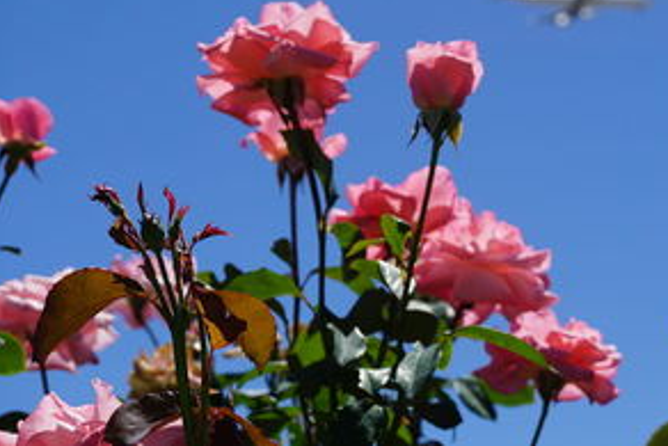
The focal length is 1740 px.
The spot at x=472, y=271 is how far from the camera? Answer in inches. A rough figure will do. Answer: 43
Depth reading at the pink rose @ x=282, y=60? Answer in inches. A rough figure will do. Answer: 41
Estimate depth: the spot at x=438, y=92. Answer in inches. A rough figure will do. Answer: 41
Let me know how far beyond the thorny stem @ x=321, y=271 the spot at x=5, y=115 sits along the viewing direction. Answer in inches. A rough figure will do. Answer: 11
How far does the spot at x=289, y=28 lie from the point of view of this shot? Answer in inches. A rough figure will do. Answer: 42
